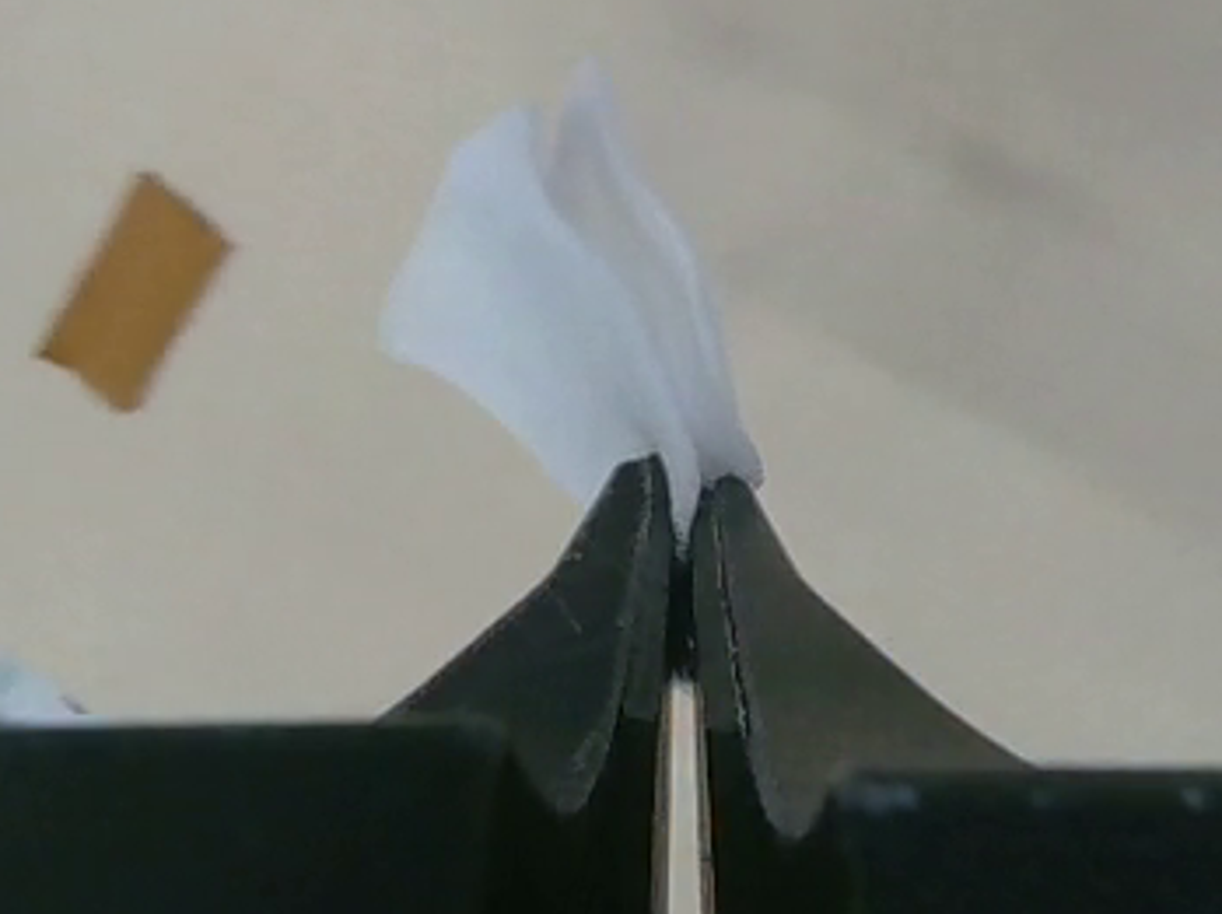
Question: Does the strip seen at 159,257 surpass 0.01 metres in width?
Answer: Yes

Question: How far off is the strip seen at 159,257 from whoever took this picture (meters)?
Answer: 0.300

